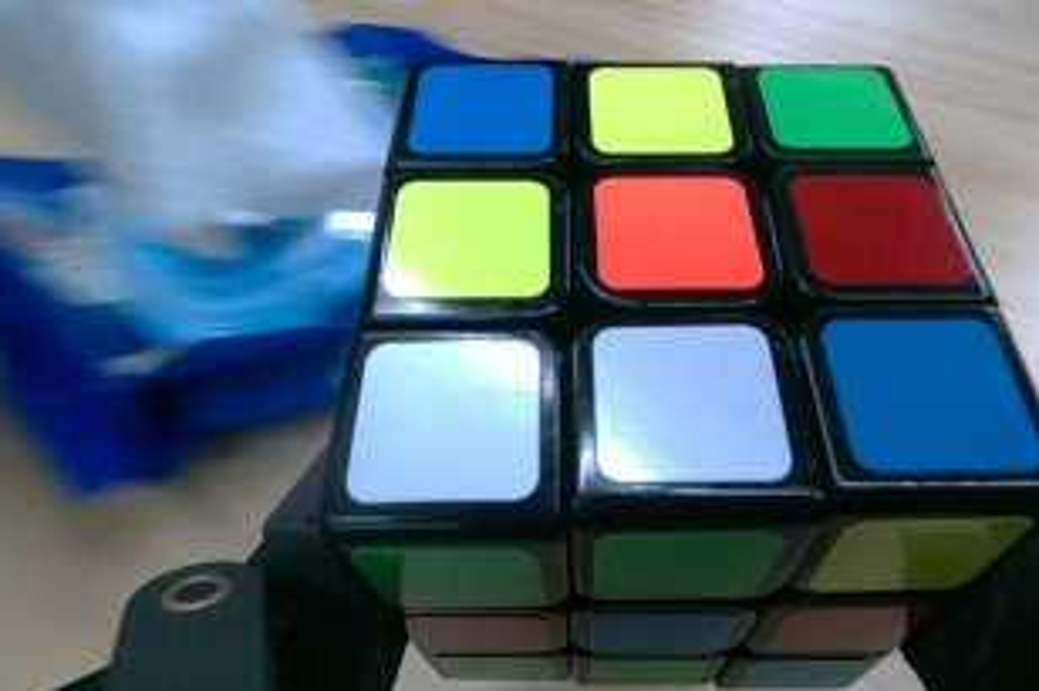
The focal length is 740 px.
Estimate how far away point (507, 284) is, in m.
0.069
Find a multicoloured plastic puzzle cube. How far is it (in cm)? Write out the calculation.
Pixel: (696, 449)
Opposite edges: (350, 370), (1028, 378)
Apparent size = √((1028 - 350)² + (378 - 370)²) = 678 px
Physical size ≈ 5.9 cm
Depth = focal length × physical size / apparent size = 740 × 5.9 / 678 = 6.4 cm
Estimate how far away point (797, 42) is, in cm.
34.9
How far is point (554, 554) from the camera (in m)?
0.062
